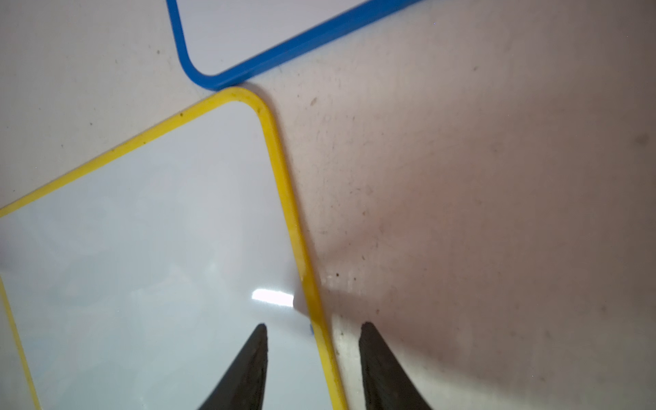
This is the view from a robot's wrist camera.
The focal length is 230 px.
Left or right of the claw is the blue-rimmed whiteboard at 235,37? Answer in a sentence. With respect to the fingers, the blue-rimmed whiteboard at 235,37 is located on the left.
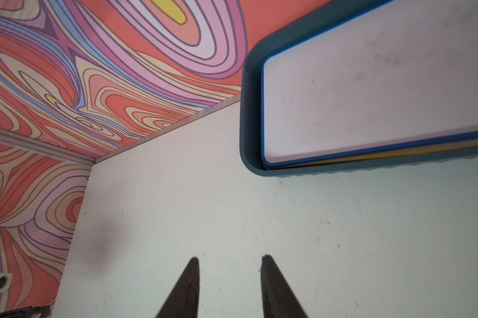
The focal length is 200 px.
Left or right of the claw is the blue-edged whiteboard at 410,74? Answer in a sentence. With respect to the fingers, the blue-edged whiteboard is located on the right.
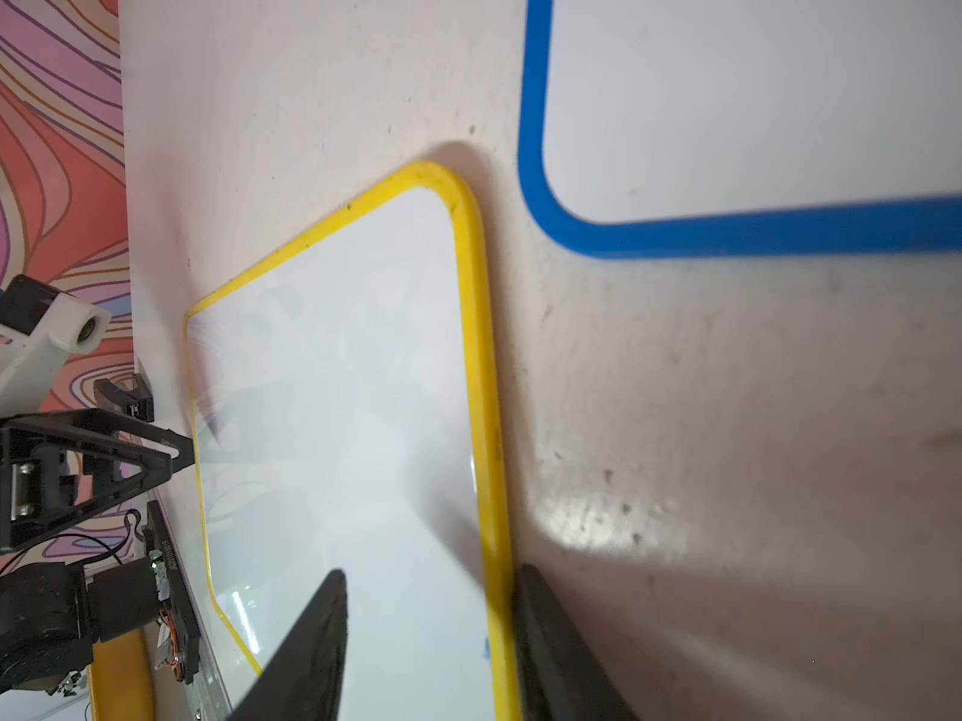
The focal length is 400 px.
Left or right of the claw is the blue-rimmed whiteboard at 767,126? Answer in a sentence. With respect to the fingers, the blue-rimmed whiteboard is located on the right.
